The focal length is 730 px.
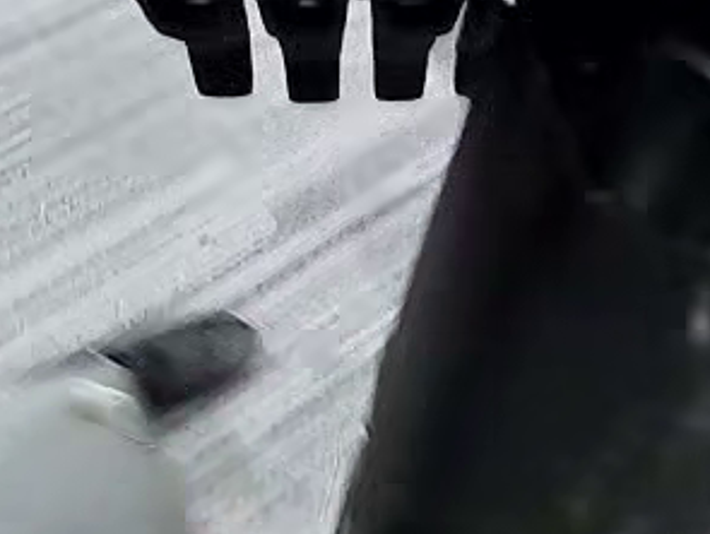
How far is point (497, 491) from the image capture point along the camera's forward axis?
6.7cm

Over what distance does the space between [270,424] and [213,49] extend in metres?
0.520

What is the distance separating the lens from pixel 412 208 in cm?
68.4

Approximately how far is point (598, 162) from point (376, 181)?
2.097 ft

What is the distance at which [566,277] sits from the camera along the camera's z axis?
0.180 ft

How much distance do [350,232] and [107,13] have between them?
31.9cm

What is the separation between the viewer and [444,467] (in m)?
0.069

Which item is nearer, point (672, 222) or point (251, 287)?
point (672, 222)

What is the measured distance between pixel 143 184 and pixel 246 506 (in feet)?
0.957

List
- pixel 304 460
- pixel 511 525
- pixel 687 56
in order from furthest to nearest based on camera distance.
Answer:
pixel 304 460
pixel 511 525
pixel 687 56

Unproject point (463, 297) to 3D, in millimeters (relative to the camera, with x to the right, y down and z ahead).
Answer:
(9, 2, 61)

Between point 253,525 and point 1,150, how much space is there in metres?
0.392

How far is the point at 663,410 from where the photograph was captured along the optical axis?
5.9 cm

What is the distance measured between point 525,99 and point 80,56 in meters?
0.708

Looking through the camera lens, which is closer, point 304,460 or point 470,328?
point 470,328

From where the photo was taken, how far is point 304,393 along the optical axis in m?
0.634

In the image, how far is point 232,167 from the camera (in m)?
0.672

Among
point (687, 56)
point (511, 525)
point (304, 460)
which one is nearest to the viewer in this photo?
point (687, 56)

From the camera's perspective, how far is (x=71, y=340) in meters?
0.622

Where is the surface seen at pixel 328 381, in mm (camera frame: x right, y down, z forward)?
(-21, 98, 639)

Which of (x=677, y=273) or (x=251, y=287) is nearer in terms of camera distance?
(x=677, y=273)

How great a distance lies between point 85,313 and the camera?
0.628 m

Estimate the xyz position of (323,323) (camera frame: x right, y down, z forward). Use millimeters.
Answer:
(-26, 49, 649)
